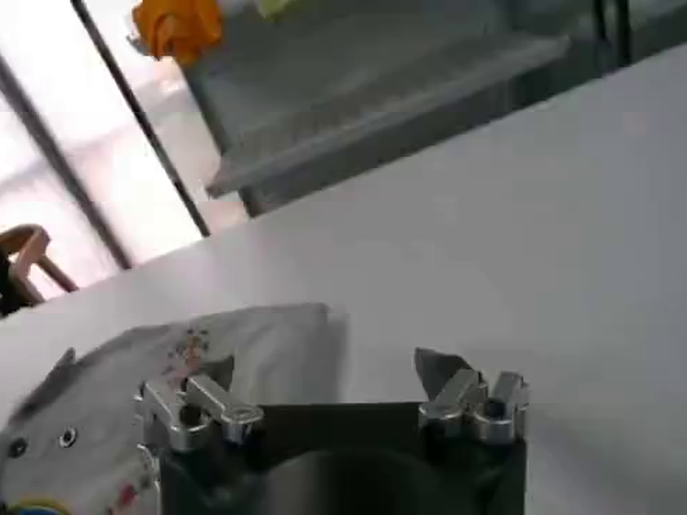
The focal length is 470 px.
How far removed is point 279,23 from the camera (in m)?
1.335

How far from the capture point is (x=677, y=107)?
447mm

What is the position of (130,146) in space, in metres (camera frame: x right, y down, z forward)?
(-0.809, -0.422, 1.714)

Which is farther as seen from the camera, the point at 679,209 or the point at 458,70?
the point at 458,70

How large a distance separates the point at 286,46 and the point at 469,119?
1.958 ft

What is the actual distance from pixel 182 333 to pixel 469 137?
1.345 feet

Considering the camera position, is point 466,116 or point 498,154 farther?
point 466,116

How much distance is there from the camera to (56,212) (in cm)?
186.0

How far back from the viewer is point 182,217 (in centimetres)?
185.1

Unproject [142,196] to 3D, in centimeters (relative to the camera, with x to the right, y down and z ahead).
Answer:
(-81.0, -24.4, 181.3)

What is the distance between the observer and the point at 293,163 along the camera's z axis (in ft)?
3.706

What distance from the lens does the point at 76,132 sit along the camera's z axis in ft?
5.551

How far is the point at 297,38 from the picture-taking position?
1.358 metres

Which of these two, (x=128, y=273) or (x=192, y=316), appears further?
(x=128, y=273)

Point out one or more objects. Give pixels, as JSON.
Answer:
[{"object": "T-shirt", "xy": [199, 357]}]

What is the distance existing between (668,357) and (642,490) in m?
0.074

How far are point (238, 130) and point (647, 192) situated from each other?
1304mm

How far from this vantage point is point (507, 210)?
0.405m
